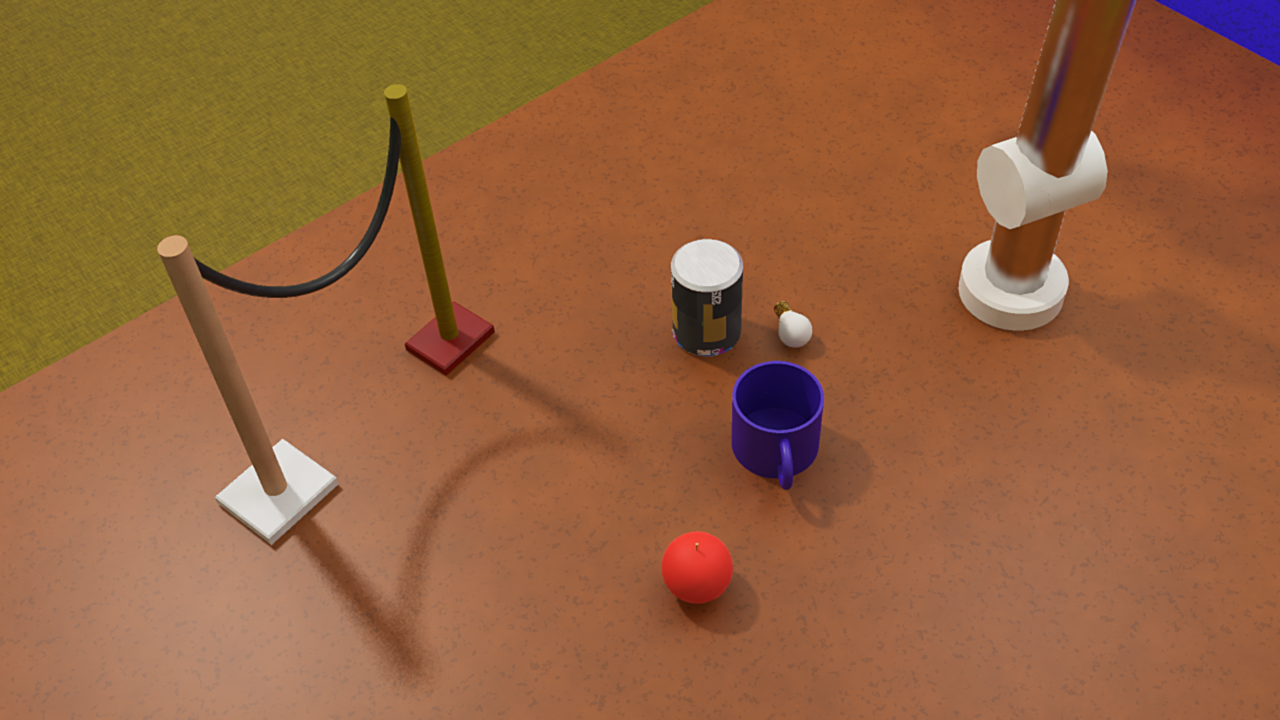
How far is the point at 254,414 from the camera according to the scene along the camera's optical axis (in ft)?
4.095

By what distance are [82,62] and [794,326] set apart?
86.45 inches

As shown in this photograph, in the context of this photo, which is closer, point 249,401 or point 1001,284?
point 249,401

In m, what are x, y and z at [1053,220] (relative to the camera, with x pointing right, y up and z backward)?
(0.416, 0.140, -1.363)

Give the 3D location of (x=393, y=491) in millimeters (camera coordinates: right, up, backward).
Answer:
(-246, -131, -1353)

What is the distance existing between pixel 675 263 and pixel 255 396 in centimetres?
46.8

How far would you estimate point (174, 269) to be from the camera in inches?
42.84

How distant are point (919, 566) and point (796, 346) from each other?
0.282 metres

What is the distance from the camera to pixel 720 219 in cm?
158.3

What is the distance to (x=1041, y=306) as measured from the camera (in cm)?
143.3

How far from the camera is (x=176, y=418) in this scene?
1.423m

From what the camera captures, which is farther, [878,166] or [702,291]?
[878,166]

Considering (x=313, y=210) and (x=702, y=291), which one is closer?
(x=702, y=291)

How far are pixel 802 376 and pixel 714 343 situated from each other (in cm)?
12.4

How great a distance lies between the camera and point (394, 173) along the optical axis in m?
1.256

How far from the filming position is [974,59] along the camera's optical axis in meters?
1.754

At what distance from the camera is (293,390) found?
1441 mm
